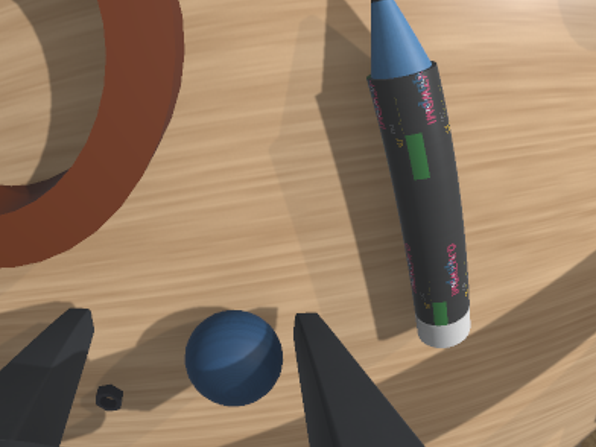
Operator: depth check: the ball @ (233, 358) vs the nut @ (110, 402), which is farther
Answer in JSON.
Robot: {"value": "nut"}
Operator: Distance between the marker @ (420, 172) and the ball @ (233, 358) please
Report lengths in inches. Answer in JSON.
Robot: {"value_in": 2.7}
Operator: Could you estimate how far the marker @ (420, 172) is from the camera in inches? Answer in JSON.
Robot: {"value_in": 4.2}
